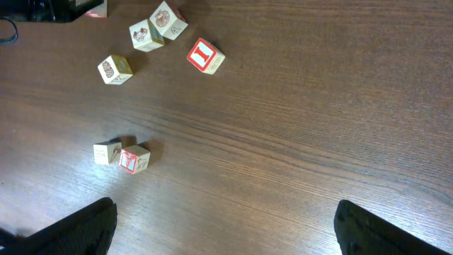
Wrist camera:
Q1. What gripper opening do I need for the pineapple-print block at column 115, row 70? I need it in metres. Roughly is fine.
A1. roughly 0.04 m

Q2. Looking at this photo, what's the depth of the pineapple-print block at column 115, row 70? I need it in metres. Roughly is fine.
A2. roughly 0.32 m

